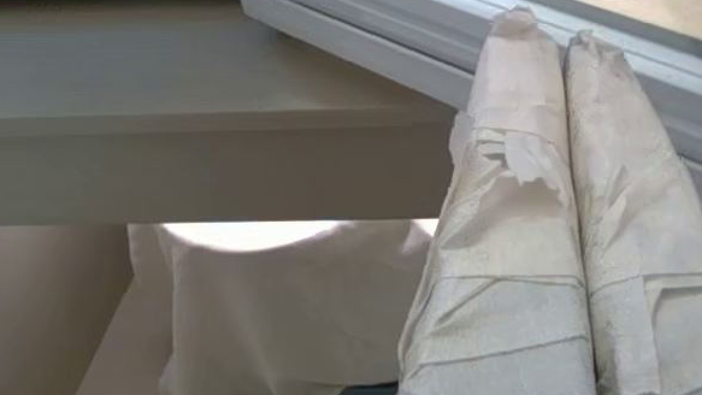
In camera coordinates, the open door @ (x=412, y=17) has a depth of 402 millimeters.
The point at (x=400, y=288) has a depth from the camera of 741 millimeters.
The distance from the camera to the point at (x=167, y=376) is 910 millimeters.
